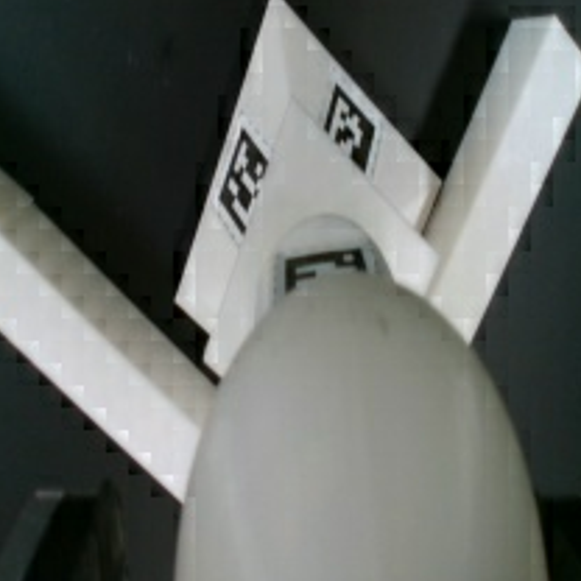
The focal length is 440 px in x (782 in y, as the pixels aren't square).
How much deeper does the surface at 163,529 sit in the image than the surface at 448,540 in meters? A rough figure will do.
0.15 meters farther.

How much deeper does the surface at 74,48 sit in the image than the surface at 208,574 in meters? A rough figure will do.
0.11 meters farther.

what depth is the surface at 568,48 at
(in meters) A rough figure will do.
About 0.16 meters from the camera.

How much distance separates the camera from the surface at 129,71 in meters? A rough figure will do.
I'd estimate 0.18 meters.

Quick one: depth of the surface at 210,29 in meters? A rough figure will do.
0.18 meters.

